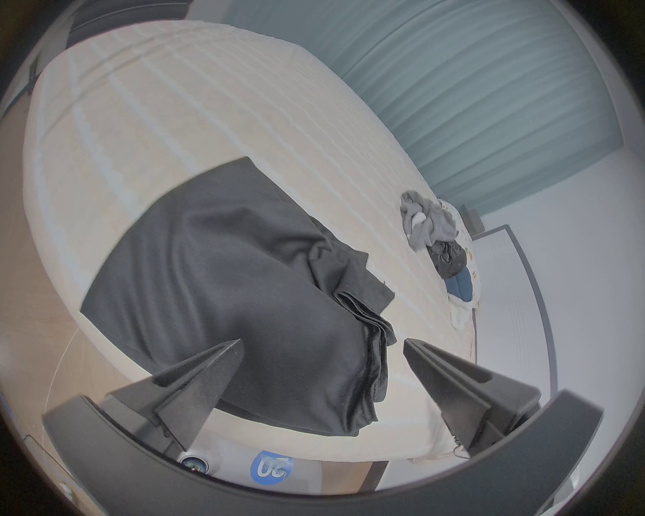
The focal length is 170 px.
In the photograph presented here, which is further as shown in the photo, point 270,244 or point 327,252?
point 327,252

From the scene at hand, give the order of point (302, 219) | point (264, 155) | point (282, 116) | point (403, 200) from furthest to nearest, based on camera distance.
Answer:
point (403, 200) → point (282, 116) → point (264, 155) → point (302, 219)

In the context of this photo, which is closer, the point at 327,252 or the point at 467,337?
the point at 327,252

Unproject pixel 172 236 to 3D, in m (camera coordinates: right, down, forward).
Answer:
(-0.122, -0.017, 0.116)

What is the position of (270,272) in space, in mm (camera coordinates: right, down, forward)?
(-48, 14, 161)

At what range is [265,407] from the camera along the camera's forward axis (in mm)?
118

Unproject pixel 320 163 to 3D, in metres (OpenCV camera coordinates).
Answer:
(-0.002, -0.174, 0.297)

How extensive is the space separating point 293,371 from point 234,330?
6.6 cm

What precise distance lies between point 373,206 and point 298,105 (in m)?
0.299

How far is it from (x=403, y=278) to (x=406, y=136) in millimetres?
1425

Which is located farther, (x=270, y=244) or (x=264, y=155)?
(x=264, y=155)

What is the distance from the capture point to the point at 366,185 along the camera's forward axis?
383 millimetres

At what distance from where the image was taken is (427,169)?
50.72 inches

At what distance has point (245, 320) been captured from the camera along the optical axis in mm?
133

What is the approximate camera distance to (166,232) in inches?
4.47

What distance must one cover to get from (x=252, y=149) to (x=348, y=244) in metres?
0.199

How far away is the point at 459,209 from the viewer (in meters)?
1.408

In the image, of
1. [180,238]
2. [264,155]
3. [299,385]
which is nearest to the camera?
[180,238]

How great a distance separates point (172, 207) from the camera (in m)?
0.121

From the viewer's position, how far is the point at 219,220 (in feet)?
0.440

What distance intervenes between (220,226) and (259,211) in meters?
0.037

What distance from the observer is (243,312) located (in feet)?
0.442

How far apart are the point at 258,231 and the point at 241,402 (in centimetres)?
15.2
